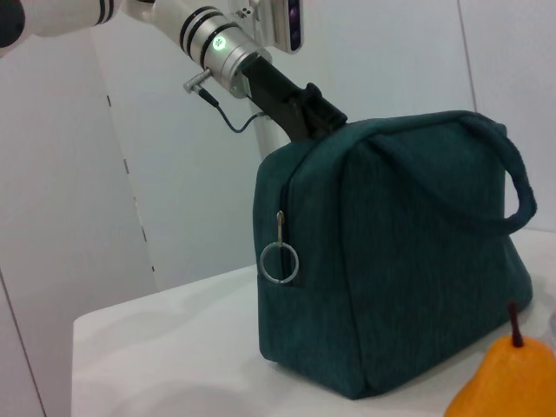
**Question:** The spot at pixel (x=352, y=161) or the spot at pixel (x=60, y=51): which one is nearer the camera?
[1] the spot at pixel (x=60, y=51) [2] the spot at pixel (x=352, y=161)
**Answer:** 2

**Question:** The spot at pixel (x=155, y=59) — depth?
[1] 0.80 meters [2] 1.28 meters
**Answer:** 2

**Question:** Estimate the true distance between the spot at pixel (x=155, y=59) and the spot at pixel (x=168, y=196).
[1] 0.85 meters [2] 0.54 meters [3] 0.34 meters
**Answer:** 3

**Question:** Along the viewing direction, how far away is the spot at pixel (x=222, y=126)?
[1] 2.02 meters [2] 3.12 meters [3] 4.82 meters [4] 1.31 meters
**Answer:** 4

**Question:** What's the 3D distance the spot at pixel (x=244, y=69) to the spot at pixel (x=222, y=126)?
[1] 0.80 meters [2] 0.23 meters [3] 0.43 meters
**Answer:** 1

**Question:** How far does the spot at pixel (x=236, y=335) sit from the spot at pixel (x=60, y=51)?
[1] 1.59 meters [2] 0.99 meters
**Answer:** 2

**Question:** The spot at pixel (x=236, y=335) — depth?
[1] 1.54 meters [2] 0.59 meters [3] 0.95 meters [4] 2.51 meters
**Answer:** 2

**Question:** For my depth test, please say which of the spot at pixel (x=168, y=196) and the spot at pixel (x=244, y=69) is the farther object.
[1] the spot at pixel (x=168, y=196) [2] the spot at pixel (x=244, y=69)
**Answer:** 1

